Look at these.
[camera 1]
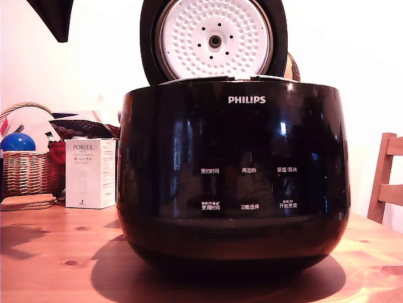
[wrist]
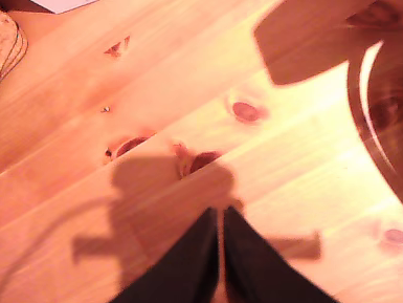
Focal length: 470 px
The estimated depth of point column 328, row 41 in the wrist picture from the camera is 10.3 in.
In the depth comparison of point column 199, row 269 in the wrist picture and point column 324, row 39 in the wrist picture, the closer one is point column 199, row 269 in the wrist picture.
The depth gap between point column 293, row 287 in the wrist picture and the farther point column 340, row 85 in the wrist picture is 6.7 in.
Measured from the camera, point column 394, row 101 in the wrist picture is 9.9 in away.
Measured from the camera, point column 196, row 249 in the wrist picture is 4.2 in away.
